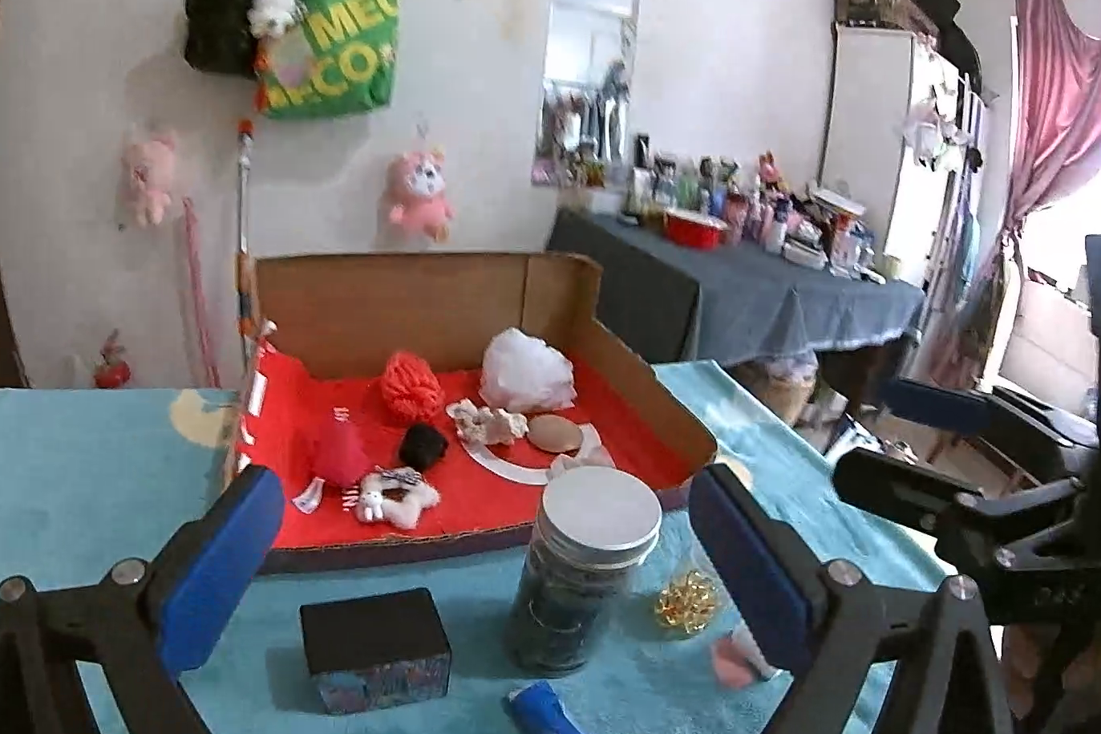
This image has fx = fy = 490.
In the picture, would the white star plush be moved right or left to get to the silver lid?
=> right
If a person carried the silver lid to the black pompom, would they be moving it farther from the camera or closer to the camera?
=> farther
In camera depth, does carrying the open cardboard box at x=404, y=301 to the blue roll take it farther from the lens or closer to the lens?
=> closer
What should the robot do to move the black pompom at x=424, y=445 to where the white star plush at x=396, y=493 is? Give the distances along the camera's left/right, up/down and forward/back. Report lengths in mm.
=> left by 20; down by 33; back by 24
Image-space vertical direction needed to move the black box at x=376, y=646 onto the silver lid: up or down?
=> up
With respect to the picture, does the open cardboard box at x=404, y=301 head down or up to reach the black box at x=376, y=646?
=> down
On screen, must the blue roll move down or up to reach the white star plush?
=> up
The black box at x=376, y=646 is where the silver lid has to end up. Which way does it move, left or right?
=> left
